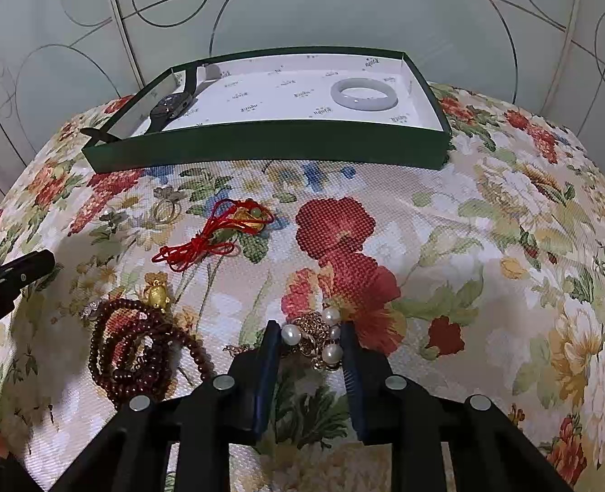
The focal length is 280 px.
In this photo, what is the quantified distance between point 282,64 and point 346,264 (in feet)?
1.007

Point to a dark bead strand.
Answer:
[139, 354]

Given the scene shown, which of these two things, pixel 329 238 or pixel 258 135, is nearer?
pixel 329 238

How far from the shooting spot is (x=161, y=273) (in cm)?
15.6

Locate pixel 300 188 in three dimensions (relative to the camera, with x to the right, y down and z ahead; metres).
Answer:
(-0.002, -0.039, 0.188)

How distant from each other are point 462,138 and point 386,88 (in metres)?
0.102

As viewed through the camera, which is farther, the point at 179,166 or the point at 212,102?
the point at 212,102

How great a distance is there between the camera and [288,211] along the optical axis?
176 mm

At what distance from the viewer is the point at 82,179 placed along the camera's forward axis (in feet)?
0.774

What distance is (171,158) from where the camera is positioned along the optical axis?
21.2 cm

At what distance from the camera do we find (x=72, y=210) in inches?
8.07

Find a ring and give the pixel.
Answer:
(165, 211)

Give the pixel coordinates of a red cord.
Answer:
(196, 248)

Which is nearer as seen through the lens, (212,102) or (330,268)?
(330,268)

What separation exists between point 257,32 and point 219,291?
385 mm

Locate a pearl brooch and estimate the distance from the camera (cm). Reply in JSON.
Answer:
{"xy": [318, 336], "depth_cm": 12.5}

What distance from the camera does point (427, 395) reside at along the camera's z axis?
0.219 feet

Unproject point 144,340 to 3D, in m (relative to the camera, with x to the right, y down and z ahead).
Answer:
(-0.088, 0.051, 0.131)

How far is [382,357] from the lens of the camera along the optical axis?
90mm

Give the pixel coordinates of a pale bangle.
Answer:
(364, 95)

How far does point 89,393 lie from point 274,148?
0.681 ft

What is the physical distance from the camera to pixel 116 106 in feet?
1.175

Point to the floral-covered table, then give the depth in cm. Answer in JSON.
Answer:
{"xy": [516, 249], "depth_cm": 14.6}
